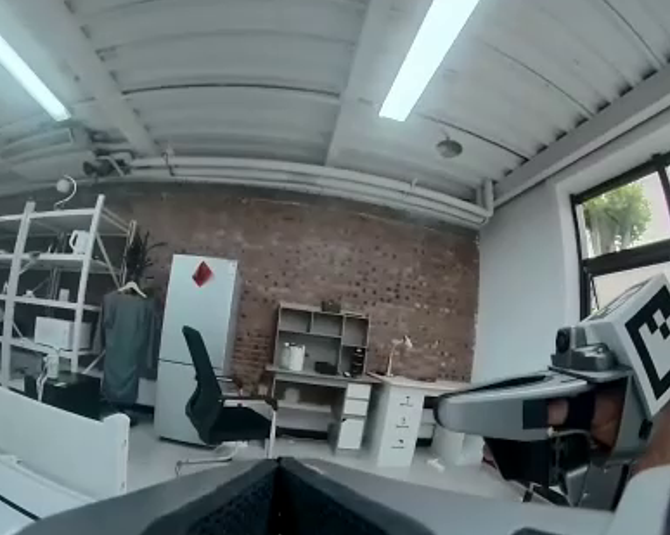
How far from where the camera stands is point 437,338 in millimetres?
2803

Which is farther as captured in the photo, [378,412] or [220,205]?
[220,205]

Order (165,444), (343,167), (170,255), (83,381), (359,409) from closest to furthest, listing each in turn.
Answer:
(83,381)
(165,444)
(359,409)
(170,255)
(343,167)

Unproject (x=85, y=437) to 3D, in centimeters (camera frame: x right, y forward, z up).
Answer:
(-31.4, 18.8, -20.4)

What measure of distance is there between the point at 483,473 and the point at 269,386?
2.201 m

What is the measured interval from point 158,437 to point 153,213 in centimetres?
229.8

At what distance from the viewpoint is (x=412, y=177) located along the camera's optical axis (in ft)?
10.059

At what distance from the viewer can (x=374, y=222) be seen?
9.733 ft

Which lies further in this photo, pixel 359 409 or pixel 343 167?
pixel 343 167

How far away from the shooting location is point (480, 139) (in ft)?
7.635

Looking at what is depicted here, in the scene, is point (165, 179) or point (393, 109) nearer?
point (393, 109)

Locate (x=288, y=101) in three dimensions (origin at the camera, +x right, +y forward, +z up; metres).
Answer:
(-0.334, 2.136, 1.435)

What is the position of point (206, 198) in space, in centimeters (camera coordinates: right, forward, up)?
(-132.8, 262.5, 79.9)

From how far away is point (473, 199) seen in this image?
324.2cm

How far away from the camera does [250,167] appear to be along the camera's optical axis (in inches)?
94.06

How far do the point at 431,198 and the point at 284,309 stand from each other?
1.833 metres

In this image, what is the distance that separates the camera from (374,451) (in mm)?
1917

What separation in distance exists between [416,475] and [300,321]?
67.53 inches

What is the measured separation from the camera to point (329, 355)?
2434 mm

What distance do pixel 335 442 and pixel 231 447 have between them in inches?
36.30

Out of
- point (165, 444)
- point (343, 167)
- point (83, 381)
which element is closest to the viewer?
point (83, 381)

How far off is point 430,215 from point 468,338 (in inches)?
57.21

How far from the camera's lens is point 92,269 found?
6.416 feet
